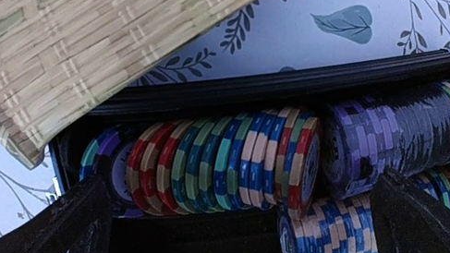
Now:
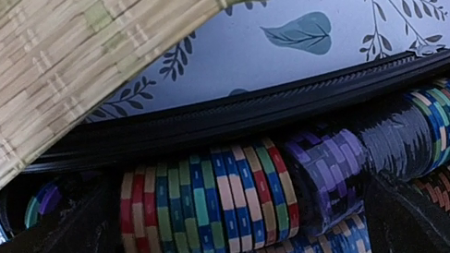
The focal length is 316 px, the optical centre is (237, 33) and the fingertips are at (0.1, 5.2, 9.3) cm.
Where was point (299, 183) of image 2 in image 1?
[338, 144]
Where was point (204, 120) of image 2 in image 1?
[256, 80]
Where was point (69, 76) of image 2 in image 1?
[150, 27]
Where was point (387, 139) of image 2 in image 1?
[417, 118]
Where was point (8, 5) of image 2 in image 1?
out of view
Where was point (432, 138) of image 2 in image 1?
out of view
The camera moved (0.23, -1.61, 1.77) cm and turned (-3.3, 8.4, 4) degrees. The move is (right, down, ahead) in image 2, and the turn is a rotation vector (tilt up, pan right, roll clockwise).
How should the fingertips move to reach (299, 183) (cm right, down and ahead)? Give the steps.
Same point in image 1: (338, 144)
Lens distortion: large, but it mostly cancels out here
Corrected for the turn = (338, 144) rotated by (3.3, -8.4, -4) degrees = (294, 115)
Disparity in y = 115 - 183 = -68 px
Pixels from centre = 115 - 33 = 82 px
Depth = (focal length * move down - pixels from centre * move ahead) / disparity = (316 * (-1.61) - 82 * 1.77) / (-68) = (-508.76 - 145.14) / (-68) = -653.9 / (-68) = 9.6 cm
Right of the camera ~ 2.1 cm
Down from the camera ~ 5.0 cm
Offset = (right, down, depth) - fingertips = (2.1, 5.0, 9.6) - (0.1, 5.2, 9.3) = (2.0, -0.2, 0.3) cm
Is that point where the fingertips would close? yes
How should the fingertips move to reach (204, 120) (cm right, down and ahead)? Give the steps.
Same point in image 1: (256, 80)
Lens distortion: small
Corrected for the turn = (256, 80) rotated by (3.3, -8.4, -4) degrees = (212, 62)
Disparity in y = 62 - 120 = -58 px
Pixels from centre = 62 - 33 = 29 px
Depth = (focal length * move down - pixels from centre * move ahead) / disparity = (316 * (-1.61) - 29 * 1.77) / (-58) = (-508.76 - 51.33) / (-58) = -560.09 / (-58) = 9.7 cm
Right of the camera = (x - centre x) * depth / focal length = (204 - 237) * 9.7 / 316 = -1.0 cm
Down from the camera = (y - centre y) * depth / focal length = (120 - 33) * 9.7 / 316 = 2.7 cm
Offset = (right, down, depth) - fingertips = (-1.0, 2.7, 9.7) - (0.1, 5.2, 9.3) = (-1.1, -2.5, 0.4) cm
Is that point where the fingertips would close? no
